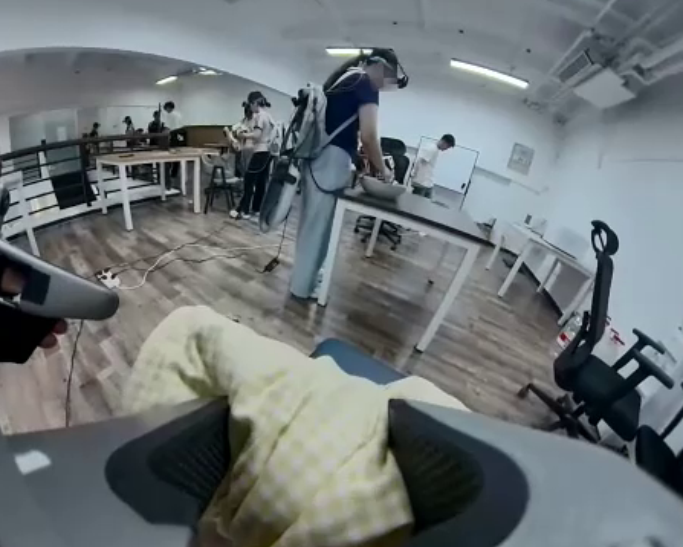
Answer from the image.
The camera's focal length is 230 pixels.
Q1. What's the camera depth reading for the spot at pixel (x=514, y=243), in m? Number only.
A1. 2.64

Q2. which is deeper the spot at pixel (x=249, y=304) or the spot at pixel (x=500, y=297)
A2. spot at pixel (x=500, y=297)

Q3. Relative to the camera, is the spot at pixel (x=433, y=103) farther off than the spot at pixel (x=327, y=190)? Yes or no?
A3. Yes

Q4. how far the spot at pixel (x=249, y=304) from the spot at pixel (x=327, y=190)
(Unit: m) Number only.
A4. 0.80

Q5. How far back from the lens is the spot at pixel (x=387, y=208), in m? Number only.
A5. 1.12

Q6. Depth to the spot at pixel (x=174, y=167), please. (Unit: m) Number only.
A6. 3.31

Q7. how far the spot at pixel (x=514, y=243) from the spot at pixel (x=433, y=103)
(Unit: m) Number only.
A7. 3.07

